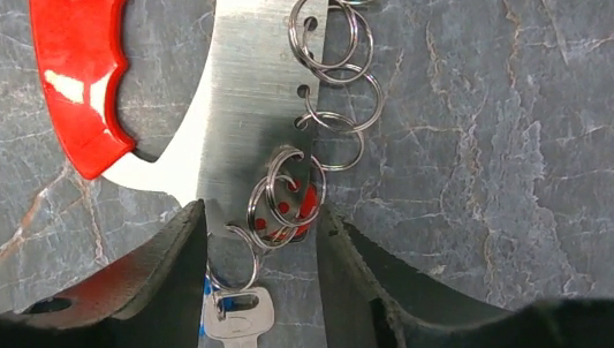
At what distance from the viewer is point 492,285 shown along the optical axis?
0.18 m

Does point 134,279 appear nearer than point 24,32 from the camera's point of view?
Yes

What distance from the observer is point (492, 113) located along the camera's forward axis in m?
0.17

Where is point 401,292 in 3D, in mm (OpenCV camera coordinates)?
(15, 19, 83)

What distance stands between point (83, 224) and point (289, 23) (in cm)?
9.6

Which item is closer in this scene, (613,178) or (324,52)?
(324,52)

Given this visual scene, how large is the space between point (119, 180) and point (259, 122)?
50mm

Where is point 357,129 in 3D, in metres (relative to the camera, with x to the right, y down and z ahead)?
(0.016, -0.014, 0.163)

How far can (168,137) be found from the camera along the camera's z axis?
0.16 metres

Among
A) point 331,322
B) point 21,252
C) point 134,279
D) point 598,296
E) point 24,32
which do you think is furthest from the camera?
point 598,296

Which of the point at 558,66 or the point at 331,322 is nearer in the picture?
the point at 331,322

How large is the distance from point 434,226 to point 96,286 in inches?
4.85

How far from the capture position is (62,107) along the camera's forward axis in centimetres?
14.8

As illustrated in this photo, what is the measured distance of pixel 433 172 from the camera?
0.17 metres

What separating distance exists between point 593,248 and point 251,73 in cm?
13.5

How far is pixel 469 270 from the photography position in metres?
0.18

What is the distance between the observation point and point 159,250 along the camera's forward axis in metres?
0.10

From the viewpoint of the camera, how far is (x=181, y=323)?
97 mm

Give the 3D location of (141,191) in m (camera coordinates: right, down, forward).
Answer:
(-0.056, 0.006, 0.163)

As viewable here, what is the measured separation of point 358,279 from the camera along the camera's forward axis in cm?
8.8

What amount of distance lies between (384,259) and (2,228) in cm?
13.4

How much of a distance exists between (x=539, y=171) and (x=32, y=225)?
17.3 centimetres

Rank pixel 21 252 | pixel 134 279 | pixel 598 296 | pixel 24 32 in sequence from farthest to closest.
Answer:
1. pixel 598 296
2. pixel 21 252
3. pixel 24 32
4. pixel 134 279
